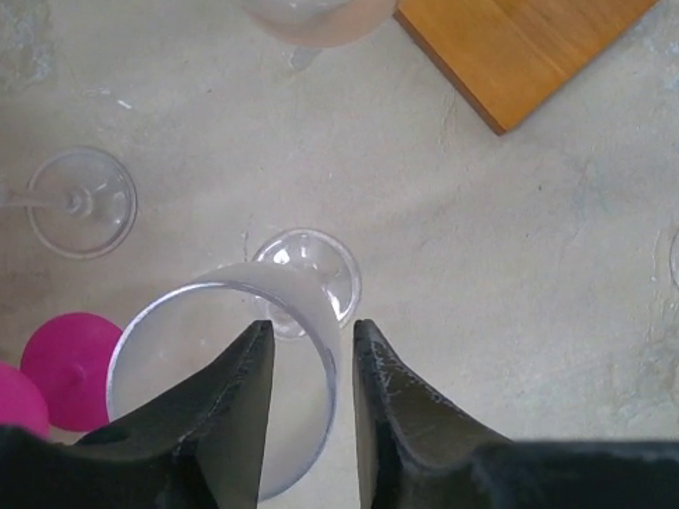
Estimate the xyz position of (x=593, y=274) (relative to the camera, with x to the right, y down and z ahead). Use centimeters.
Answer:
(15.4, 1.2, 32.7)

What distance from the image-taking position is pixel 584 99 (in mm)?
323

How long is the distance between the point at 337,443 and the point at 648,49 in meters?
0.305

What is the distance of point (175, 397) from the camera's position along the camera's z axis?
9.0cm

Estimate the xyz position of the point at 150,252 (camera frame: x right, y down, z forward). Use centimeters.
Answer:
(-11.7, -0.1, 33.6)

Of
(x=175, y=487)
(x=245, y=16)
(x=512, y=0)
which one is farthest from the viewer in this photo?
(x=245, y=16)

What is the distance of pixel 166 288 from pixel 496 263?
20.3cm

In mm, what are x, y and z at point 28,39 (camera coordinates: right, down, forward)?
(-194, -134, 333)

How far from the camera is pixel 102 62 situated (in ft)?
1.090

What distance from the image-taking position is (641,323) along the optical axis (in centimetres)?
32.7

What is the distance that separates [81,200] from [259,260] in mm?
117

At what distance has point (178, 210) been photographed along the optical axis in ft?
1.098

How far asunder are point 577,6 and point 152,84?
10.05 inches

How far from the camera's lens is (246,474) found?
10.1 cm

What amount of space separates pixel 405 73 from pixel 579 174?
0.397ft

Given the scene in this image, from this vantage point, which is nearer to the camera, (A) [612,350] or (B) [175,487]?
(B) [175,487]

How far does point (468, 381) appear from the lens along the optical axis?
13.10 inches

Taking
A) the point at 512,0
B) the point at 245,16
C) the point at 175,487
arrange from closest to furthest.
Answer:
1. the point at 175,487
2. the point at 512,0
3. the point at 245,16

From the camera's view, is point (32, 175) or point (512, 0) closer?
point (512, 0)

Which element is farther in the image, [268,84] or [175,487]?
[268,84]

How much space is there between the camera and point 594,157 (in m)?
0.324

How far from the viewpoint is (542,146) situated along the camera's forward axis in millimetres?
325

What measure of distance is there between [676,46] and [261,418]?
1.107 ft
